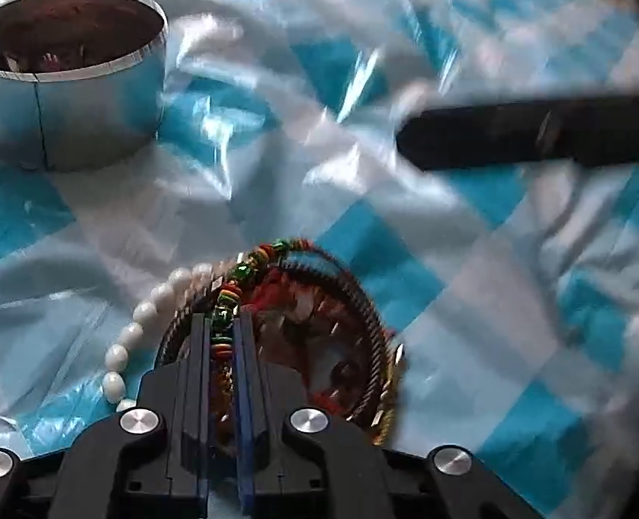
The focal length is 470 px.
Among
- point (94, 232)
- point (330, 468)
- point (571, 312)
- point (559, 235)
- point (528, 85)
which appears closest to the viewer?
point (330, 468)

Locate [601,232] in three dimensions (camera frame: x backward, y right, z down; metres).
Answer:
(-0.266, 0.186, -0.011)

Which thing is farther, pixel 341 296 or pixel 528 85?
pixel 528 85

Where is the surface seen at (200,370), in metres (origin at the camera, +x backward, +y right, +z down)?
(-0.096, -0.024, 0.024)

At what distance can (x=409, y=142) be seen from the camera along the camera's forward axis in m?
0.119

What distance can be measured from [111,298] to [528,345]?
0.559 ft

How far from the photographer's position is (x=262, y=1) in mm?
276

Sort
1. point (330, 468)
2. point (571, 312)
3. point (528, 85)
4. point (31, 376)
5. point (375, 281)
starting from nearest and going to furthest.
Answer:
point (330, 468) < point (31, 376) < point (375, 281) < point (571, 312) < point (528, 85)

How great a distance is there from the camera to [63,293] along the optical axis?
0.488 feet

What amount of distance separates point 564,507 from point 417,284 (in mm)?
120

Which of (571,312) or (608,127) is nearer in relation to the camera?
(608,127)

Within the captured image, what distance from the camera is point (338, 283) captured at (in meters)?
0.165

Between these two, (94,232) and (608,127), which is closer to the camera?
(608,127)

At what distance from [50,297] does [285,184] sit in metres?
0.113

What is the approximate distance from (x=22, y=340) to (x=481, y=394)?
0.172m

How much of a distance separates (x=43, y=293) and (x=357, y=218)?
0.132 metres

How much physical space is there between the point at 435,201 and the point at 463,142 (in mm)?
107

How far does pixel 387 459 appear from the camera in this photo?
0.081 m

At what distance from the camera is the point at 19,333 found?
13.7 cm

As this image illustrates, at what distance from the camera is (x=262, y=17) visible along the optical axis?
0.262 meters

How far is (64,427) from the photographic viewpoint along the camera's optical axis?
129 millimetres

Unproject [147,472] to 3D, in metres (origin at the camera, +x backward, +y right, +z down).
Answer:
(-0.070, -0.027, 0.037)

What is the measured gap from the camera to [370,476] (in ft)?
0.230
